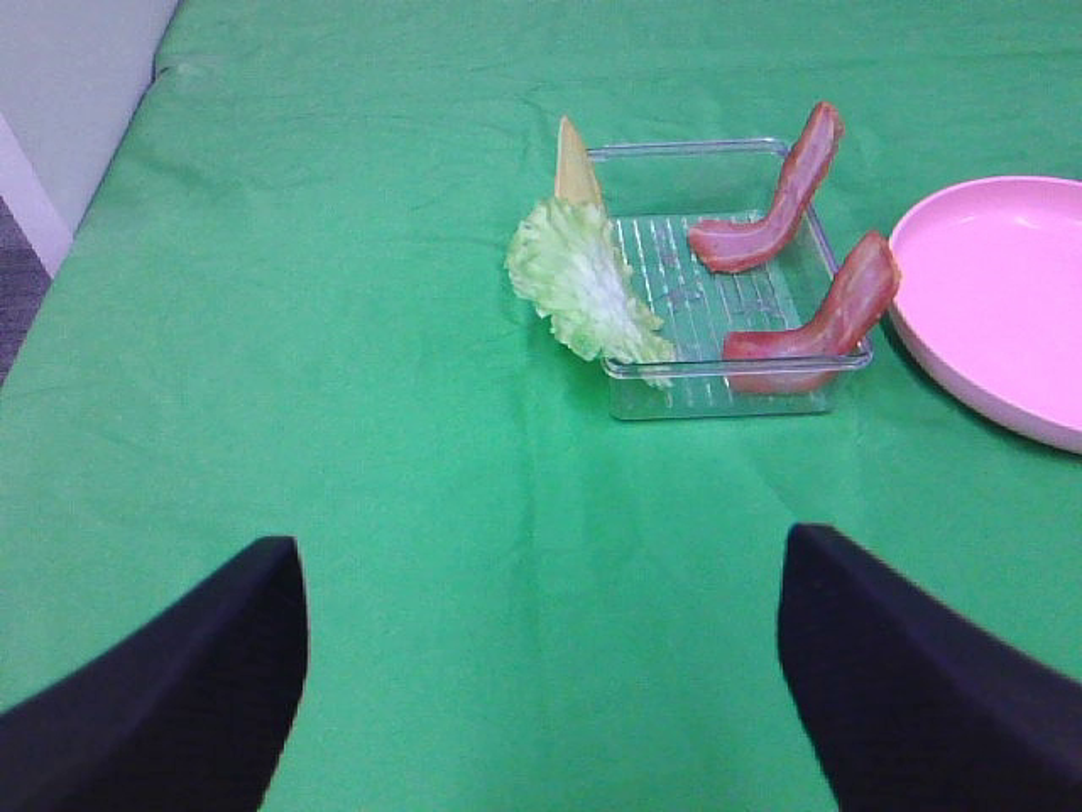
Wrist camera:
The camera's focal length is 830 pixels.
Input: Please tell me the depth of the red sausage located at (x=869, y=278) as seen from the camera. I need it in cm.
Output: Approx. 41.4cm
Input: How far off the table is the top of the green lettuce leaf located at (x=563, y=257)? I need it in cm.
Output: Approx. 7.5cm
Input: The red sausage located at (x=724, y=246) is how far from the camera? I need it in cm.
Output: Approx. 53.1cm
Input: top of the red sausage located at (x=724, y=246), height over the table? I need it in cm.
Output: Approx. 9.1cm
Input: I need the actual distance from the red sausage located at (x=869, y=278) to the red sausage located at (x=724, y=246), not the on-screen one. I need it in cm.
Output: Approx. 12.9cm
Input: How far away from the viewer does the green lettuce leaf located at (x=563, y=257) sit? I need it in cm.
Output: Approx. 43.7cm
